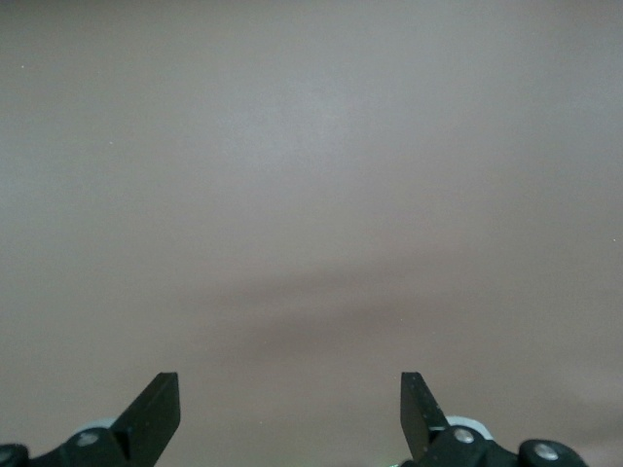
**Give me the depth of point (177, 48). I need it in centimetres. Round it. Digits only.**
57

**Can you estimate how far point (178, 58) is from point (1, 227) (centimetres)? Round it. Digits only.**
40

**distance from point (354, 257) to point (177, 48) (centimetres)? Round it. Digits only.**
43

